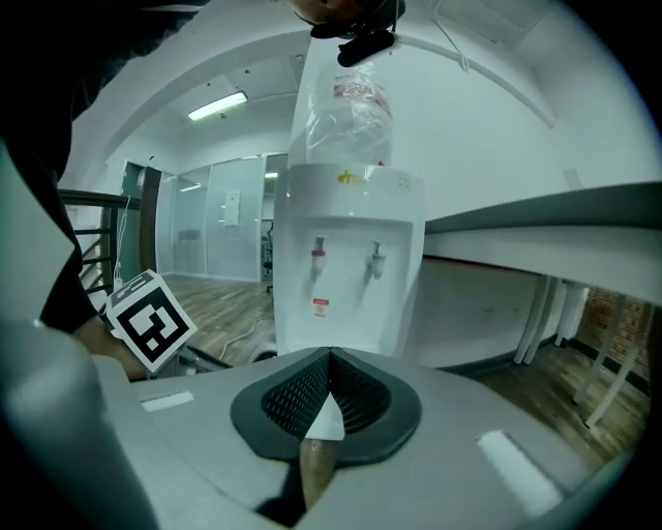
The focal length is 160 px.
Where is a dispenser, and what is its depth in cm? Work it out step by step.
Location: (347, 259)
Opposite edges: (273, 258), (420, 259)
Size in the image = sqrt((420 - 273)^2 + (259 - 258)^2) = 147 px
True size ≈ 28.9 cm
Distance from the camera = focal length * true size / size in the image = 160 * 28.9 / 147 = 31.5 cm
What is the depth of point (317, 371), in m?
0.088
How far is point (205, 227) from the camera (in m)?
2.623
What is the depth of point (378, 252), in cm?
30.2
